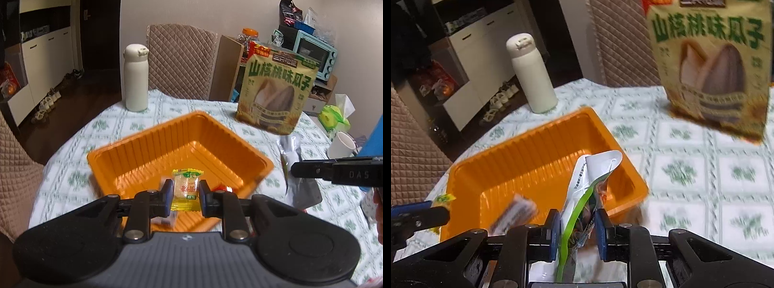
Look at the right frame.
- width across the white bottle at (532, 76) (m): 0.067
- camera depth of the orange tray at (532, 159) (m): 0.418
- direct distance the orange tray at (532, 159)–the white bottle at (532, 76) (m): 0.201
